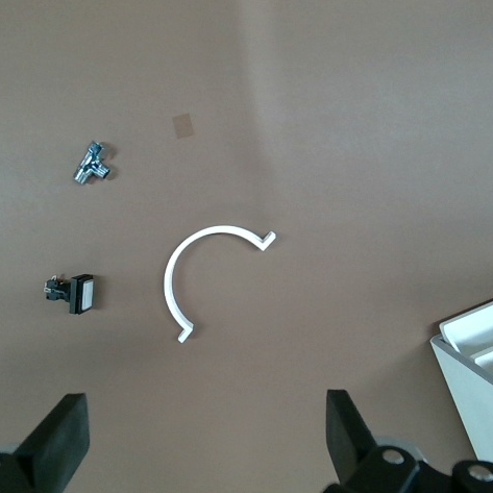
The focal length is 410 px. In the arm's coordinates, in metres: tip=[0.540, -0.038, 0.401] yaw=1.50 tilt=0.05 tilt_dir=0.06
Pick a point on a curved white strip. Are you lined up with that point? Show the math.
Curved white strip: pixel (221, 229)
Going straight down, the gripper lands at: (225, 250)
Gap right in the picture ≈ -0.004 m
Gap up in the picture ≈ 0.030 m
Picture right, in the arm's axes = (cos(yaw), sin(yaw)) = (cos(1.50), sin(1.50)) = (0.071, 0.997)
Picture up, in the arm's axes = (-sin(yaw), cos(yaw)) = (-0.997, 0.071)
Move = gap right × picture right + gap up × picture up = -0.004 × (0.071, 0.997) + 0.030 × (-0.997, 0.071) = (-0.030, -0.002) m
Goal = tip + move = (0.540, -0.038) + (-0.030, -0.002) = (0.510, -0.040) m
Distance to move = √((-0.030)² + (-0.002)²) = 0.030 m
Lined up (within 0.02 m)? 0.030 ≥ 0.02, so no
